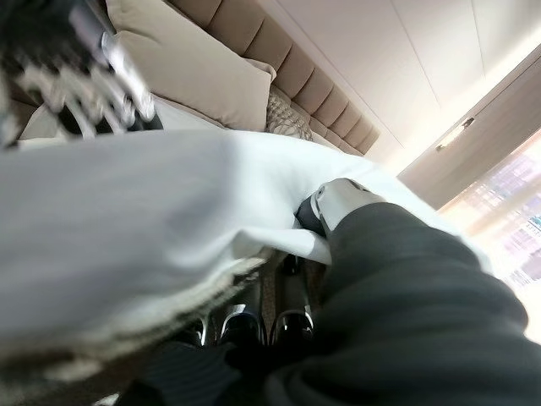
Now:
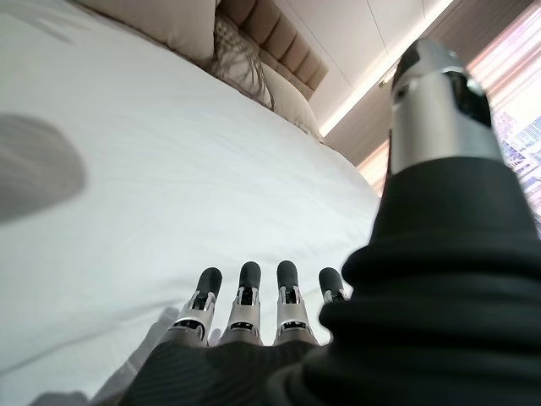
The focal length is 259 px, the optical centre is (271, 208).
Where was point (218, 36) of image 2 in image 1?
[271, 111]
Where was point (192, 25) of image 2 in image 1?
[246, 103]
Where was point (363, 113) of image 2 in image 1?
[419, 175]
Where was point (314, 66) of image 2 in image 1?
[365, 131]
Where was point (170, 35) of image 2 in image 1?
[225, 113]
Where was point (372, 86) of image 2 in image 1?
[427, 149]
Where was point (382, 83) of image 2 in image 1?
[440, 146]
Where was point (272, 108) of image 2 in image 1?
hidden
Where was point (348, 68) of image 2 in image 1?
[401, 132]
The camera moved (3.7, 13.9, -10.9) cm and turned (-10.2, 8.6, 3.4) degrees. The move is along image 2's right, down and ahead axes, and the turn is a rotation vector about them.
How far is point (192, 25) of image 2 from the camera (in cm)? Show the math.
In image 1: (246, 103)
Lens distortion: small
Without the rotation = (246, 103) rotated by (10.2, -8.6, -3.4) degrees = (193, 43)
Parallax in y = 43 - 25 = 18 px
Pixels from centre = 43 - 208 = -165 px
Depth = (focal length · move down - pixels from centre · move ahead) / parallax = (259 · 13.9 - (-165) · (-10.9)) / 18 = (3600.1 - 1798.5) / 18 = 1801.6 / 18 = 100.1 cm
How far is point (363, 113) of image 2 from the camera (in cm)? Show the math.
In image 1: (419, 175)
Lens distortion: small
Without the rotation = (419, 175) rotated by (10.2, -8.6, -3.4) degrees = (372, 123)
Parallax in y = 123 - 113 = 10 px
Pixels from centre = 123 - 208 = -85 px
Depth = (focal length · move down - pixels from centre · move ahead) / parallax = (259 · 13.9 - (-85) · (-10.9)) / 10 = (3600.1 - 926.5) / 10 = 2673.6 / 10 = 267.4 cm
